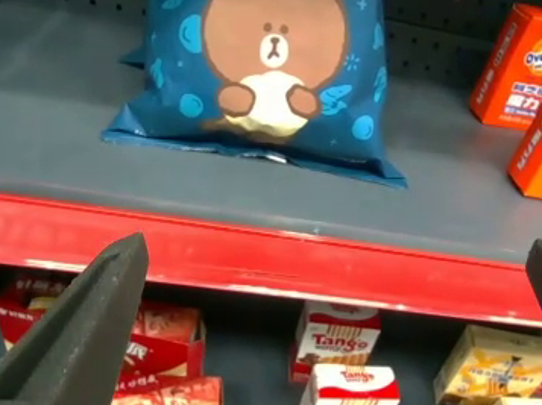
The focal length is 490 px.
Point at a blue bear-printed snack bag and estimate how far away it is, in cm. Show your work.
Pixel: (263, 61)
Endpoints: (138, 50), (385, 90)
Apparent size = √((385 − 138)² + (90 − 50)²) = 250 px
Actual size ≈ 16.9 cm
Depth = focal length × actual size ÷ apparent size = 490 × 16.9 ÷ 250 = 33.1 cm
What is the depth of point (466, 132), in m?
0.472
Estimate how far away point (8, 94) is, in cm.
35.1
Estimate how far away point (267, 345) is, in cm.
72.3
